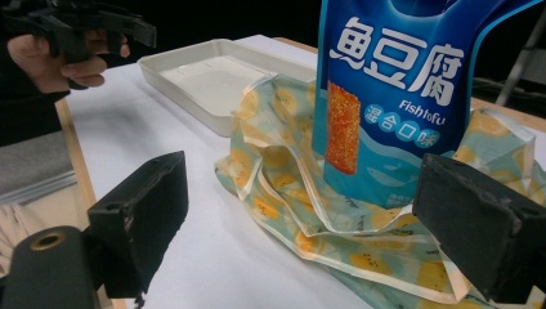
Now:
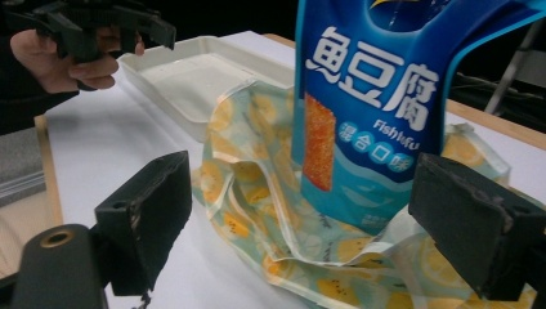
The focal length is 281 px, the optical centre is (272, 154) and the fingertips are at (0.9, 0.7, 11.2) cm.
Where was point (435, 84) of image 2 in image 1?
[461, 60]
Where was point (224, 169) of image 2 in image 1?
[253, 155]
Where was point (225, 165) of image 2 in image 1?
[255, 150]
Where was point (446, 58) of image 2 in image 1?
[471, 35]
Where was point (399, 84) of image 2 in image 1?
[424, 65]
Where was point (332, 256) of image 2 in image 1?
[366, 227]
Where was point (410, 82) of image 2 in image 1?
[435, 63]
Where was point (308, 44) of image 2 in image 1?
[331, 35]
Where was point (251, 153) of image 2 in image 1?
[279, 139]
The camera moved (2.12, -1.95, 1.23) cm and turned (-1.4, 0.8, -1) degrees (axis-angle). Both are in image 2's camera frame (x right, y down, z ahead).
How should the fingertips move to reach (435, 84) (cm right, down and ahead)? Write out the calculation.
Match in image 1: (461, 60)
Lens distortion: small
Corrected for the turn = (461, 60) rotated by (1.4, -0.8, 1) degrees = (459, 57)
Parallax in y = 57 − 84 = -27 px
Pixels from centre = 57 − 154 = -97 px
Depth = (focal length × move down − pixels from centre × move ahead) / parallax = (281 × (-1.95) − (-97) × 1.23) / (-27) = (-547.95 − (-119.31)) / (-27) = -428.64 / (-27) = 15.9 cm
Right of the camera = (x − centre x) × depth / focal length = (435 − 272) × 15.9 / 281 = 9.2 cm
Down from the camera = (y − centre y) × depth / focal length = (84 − 154) × 15.9 / 281 = -4.0 cm
From the fingertips = (right, down, depth) − fingertips = (9.2, -4.0, 15.9) − (0.9, 0.7, 11.2) = (8.3, -4.7, 4.7) cm
Between the fingers? no
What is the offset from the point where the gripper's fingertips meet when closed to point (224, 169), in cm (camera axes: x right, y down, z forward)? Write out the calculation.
Match in image 1: (253, 155)
Lens distortion: small
Corrected for the turn = (253, 155) rotated by (1.4, -0.8, 1) degrees = (249, 148)
Parallax in x = 249 − 224 = 25 px
Pixels from centre = 249 − 272 = -23 px
Depth = (focal length × move right − pixels from centre × move ahead) / parallax = (281 × 2.12 − (-23) × 1.23) / 25 = (595.72 − (-28.29)) / 25 = 624.01 / 25 = 25.0 cm
Right of the camera = (x − centre x) × depth / focal length = (224 − 272) × 25.0 / 281 = -4.3 cm
Down from the camera = (y − centre y) × depth / focal length = (169 − 154) × 25.0 / 281 = 1.3 cm
From the fingertips = (right, down, depth) − fingertips = (-4.3, 1.3, 25.0) − (0.9, 0.7, 11.2) = (-5.2, 0.6, 13.8) cm
Between the fingers? no
